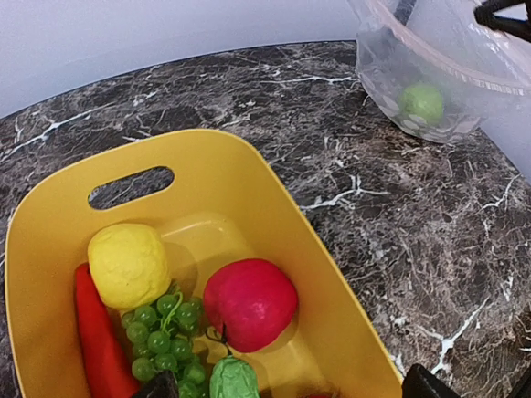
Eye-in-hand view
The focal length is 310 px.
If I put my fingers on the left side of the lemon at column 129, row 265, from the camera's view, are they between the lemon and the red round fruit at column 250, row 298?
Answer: no
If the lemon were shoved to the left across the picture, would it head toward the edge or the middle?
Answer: the edge
